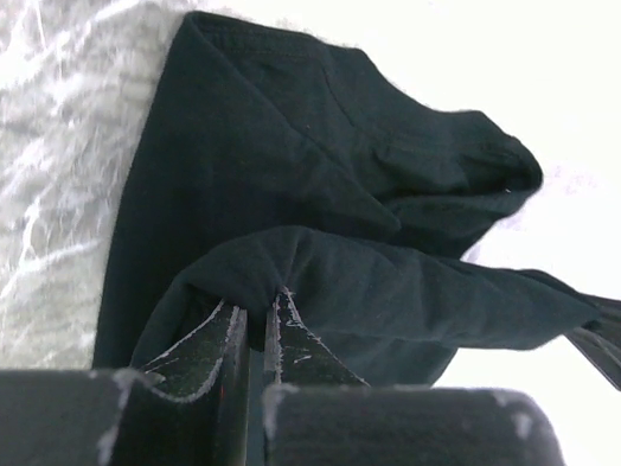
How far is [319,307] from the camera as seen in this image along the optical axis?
0.581 ft

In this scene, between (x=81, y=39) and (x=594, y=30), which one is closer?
(x=81, y=39)

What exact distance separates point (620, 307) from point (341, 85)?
0.197 metres

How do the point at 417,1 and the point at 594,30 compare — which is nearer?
the point at 417,1

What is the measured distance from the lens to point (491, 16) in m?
0.271

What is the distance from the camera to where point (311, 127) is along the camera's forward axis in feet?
0.710

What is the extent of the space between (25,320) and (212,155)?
0.324 ft

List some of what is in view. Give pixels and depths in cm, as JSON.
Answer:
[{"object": "black t-shirt", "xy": [295, 177], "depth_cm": 21.9}]

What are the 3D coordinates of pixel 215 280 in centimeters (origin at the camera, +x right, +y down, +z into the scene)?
(-2.8, 1.4, 13.5)

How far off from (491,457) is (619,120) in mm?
515

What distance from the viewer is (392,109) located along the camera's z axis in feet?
0.809

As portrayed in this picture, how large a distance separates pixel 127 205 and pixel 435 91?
0.182 m

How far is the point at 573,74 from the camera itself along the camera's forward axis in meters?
0.358

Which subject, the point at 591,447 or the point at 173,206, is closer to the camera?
the point at 173,206

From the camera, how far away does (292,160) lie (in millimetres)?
214

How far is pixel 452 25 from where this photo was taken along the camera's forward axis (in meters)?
0.254

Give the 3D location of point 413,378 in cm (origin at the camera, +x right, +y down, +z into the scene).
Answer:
(7.4, 10.6, 34.0)

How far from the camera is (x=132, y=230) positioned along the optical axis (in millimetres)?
183
